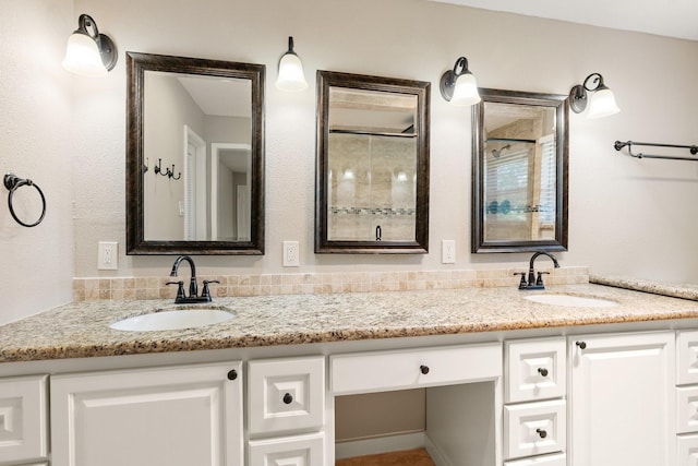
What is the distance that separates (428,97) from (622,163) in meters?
1.26

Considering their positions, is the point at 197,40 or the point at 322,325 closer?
the point at 322,325

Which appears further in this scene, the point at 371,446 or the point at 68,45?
the point at 371,446

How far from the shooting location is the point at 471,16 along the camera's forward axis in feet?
6.10

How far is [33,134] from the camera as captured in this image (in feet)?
4.08

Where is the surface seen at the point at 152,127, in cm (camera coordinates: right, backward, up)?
(-86, -154, 46)

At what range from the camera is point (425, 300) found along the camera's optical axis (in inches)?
60.2

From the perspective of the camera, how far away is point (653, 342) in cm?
134

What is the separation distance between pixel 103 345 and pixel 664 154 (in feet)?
9.56

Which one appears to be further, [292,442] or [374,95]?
[374,95]

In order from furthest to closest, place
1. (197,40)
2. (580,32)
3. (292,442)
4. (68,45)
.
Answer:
(580,32) → (197,40) → (68,45) → (292,442)

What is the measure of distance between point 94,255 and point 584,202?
98.6 inches

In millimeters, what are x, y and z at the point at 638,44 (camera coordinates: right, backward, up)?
(1725, -2094, 1124)

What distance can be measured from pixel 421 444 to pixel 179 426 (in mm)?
1351

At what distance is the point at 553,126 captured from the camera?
1.96m

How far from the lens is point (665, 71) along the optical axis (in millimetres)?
2137

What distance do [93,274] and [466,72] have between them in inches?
75.0

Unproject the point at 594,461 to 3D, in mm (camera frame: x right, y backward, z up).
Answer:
(901, -1287, -835)

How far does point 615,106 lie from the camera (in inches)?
70.4

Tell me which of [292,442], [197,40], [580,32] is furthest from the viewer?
[580,32]

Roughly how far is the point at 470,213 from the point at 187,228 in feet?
4.58

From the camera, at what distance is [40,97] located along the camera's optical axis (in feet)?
4.20

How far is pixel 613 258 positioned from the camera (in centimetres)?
206
